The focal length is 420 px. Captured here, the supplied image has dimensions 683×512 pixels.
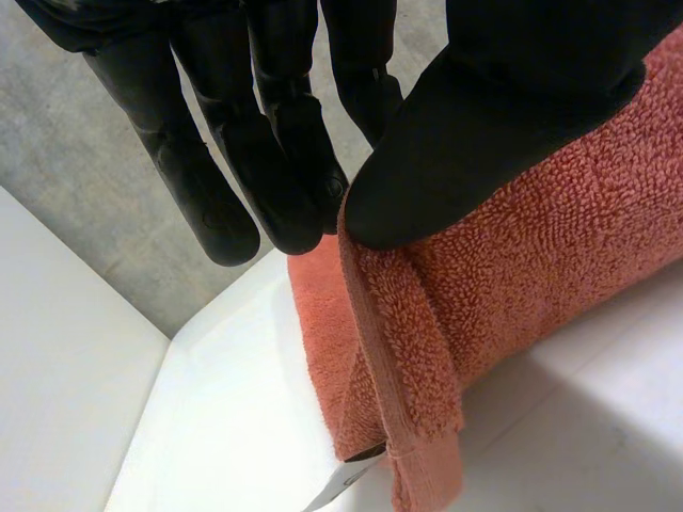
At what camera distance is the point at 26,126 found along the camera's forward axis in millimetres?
560

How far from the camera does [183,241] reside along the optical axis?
0.642 meters

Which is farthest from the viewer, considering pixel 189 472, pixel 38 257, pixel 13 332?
pixel 38 257

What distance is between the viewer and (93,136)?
0.580 metres

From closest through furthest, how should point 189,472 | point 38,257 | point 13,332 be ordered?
1. point 189,472
2. point 13,332
3. point 38,257

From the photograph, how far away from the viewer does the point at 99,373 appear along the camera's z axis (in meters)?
0.461

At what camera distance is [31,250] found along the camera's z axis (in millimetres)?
518

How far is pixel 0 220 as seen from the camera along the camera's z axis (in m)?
0.510

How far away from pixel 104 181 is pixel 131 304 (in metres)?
0.189

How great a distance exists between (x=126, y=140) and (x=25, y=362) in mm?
334

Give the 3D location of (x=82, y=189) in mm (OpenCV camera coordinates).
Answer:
(-371, -101, 594)

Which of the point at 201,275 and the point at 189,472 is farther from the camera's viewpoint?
the point at 201,275

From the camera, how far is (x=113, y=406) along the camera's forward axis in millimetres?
441

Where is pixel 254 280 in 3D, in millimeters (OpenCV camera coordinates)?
(-126, 29, 599)

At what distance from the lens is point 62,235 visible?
60.3 cm

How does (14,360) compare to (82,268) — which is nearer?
(14,360)

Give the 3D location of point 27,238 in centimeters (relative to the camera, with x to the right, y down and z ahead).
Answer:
(-40.1, -2.7, 52.7)

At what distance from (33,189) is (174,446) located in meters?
0.452

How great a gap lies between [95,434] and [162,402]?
67mm

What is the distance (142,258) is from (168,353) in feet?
0.511

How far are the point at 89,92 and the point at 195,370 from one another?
16.21 inches

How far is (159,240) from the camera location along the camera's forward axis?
634mm
